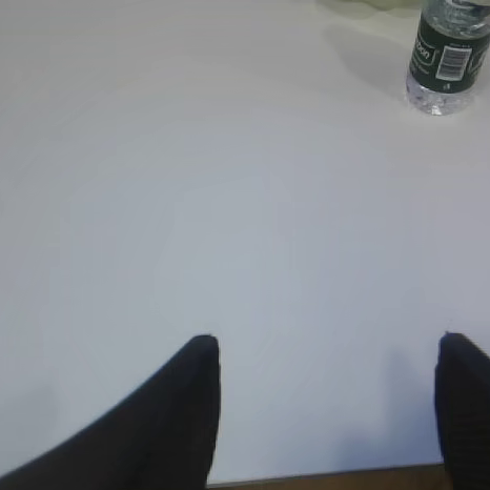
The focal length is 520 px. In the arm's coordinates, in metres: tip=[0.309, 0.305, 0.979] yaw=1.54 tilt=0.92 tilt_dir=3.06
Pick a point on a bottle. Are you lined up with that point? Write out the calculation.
Bottle: at (455, 32)
Spot straight below the gripper: (299, 483)
Error right in the picture ≈ 0.103 m
Error up in the picture ≈ 0.292 m
Picture right, in the arm's axes = (cos(yaw), sin(yaw)) = (cos(1.54), sin(1.54)) = (0.031, 1.000)
Picture up, in the arm's axes = (-sin(yaw), cos(yaw)) = (-1.000, 0.031)
Move = error right × picture right + error up × picture up = 0.103 × (0.031, 1.000) + 0.292 × (-1.000, 0.031) = (-0.289, 0.112) m
Target = tip + move = (0.309, 0.305) + (-0.289, 0.112) = (0.020, 0.417) m
Length of the move = √((-0.289)² + 0.112²) = 0.310 m
Lined up (within 0.02 m)? 0.310 ≥ 0.02, so no
